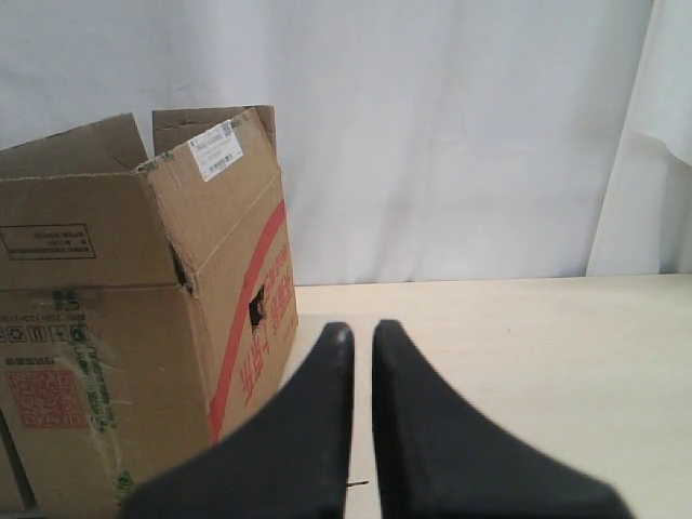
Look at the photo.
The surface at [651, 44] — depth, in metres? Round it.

0.63 meters.

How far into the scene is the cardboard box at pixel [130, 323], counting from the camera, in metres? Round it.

0.28 meters.

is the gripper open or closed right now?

nearly closed, small gap

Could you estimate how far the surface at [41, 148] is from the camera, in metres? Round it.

0.39 meters.

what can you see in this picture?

there's a big brown box with its flaps up, a pale tabletop, a white sheet-like backdrop and two dark gripper fingers.

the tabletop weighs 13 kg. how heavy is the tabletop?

the tabletop weighs 13 kg.

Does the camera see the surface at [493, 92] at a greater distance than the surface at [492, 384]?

Yes.

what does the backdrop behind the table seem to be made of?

it looks like white fabric or some other thin sheet material.

